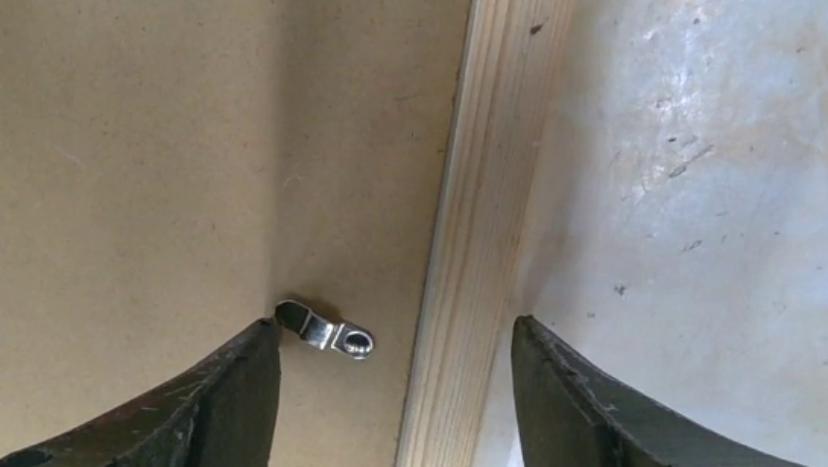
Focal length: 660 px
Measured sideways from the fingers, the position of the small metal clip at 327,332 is 1.6 centimeters left.
